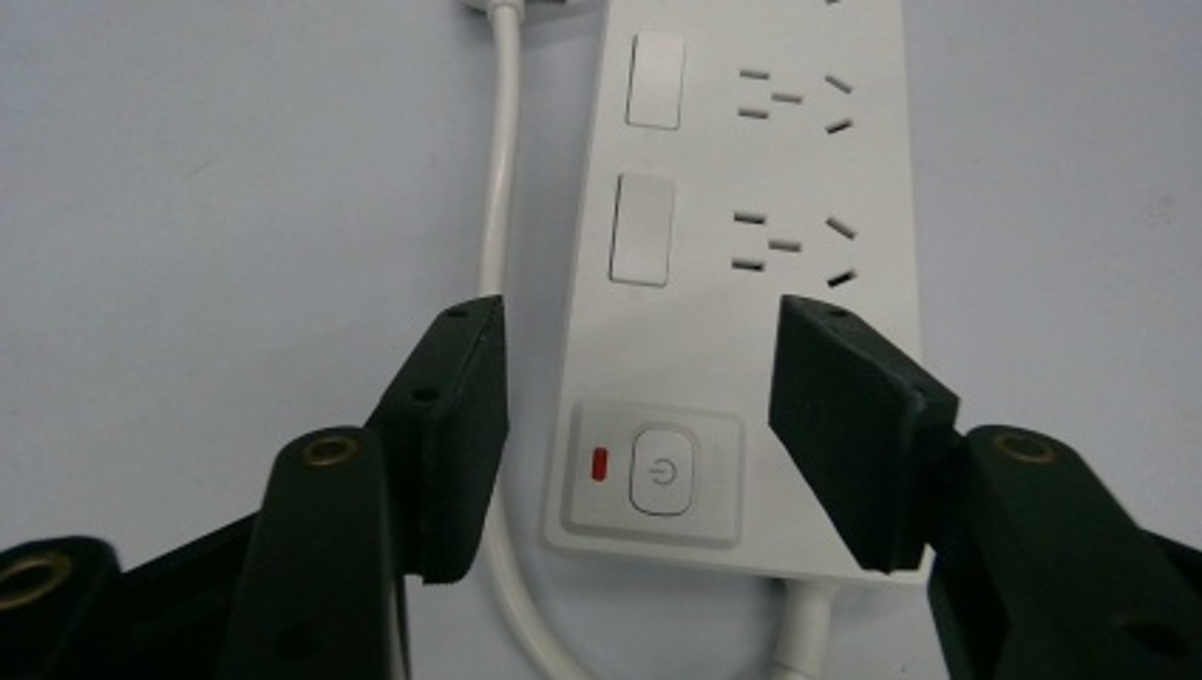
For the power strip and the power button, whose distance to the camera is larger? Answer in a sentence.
Measured from the camera, the farther of the power strip and the power button is the power strip.
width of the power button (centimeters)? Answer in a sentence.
The power button is roughly 1.3 centimetres across.
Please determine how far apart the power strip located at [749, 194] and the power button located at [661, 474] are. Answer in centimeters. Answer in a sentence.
A straight line from the power strip located at [749, 194] to the power button located at [661, 474] would be 7.4 centimetres long.
